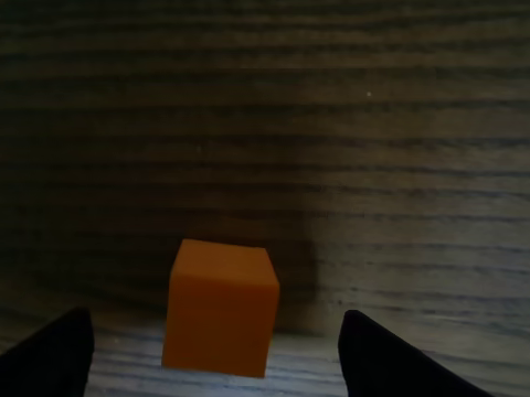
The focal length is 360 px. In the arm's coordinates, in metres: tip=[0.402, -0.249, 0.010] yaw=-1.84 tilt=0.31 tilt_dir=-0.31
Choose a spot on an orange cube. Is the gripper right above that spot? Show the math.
Orange cube: pixel (220, 309)
Where the gripper would land: (213, 330)
Offset right in the image ≈ 0.001 m
Offset up in the image ≈ 0.011 m
Image right, in the arm's axes = (cos(yaw), sin(yaw)) = (cos(-1.84), sin(-1.84)) = (-0.266, -0.964)
Image up, in the arm's axes = (-sin(yaw), cos(yaw)) = (0.964, -0.266)
Move = offset right × image right + offset up × image up = 0.001 × (-0.266, -0.964) + 0.011 × (0.964, -0.266) = (0.010, -0.004) m
New position = tip + move = (0.402, -0.249) + (0.010, -0.004) = (0.412, -0.253) m
Length of the move = √(0.010² + (-0.004)²) = 0.011 m
Lined up (within 0.02 m)? 0.011 < 0.02, so yes
